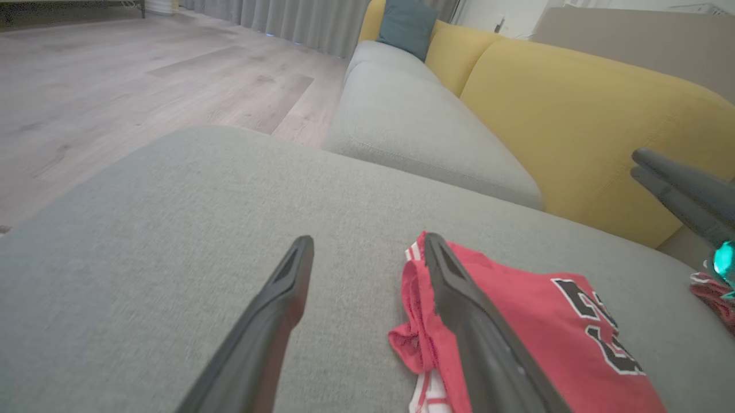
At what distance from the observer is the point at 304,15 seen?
3.050 meters

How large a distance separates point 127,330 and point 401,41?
271.0 cm

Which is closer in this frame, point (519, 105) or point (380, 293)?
point (380, 293)

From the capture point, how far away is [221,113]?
125.5 cm

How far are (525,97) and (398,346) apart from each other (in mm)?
1051

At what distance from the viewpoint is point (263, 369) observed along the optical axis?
0.061m

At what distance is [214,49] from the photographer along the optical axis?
202.8 cm

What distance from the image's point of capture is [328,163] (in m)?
0.414

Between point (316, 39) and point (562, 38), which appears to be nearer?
point (562, 38)

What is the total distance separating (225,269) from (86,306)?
0.284 feet

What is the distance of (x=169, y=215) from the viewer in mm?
249

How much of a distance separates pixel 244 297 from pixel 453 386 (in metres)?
0.157

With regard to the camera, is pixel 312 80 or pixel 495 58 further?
pixel 312 80

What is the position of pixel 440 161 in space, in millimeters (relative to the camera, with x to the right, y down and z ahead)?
(167, -132, 641)

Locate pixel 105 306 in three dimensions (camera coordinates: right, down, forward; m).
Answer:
(-0.172, 0.057, 0.177)

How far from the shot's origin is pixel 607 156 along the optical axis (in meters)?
0.615

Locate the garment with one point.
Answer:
(517, 320)

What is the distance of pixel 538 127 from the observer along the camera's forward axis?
0.857 metres
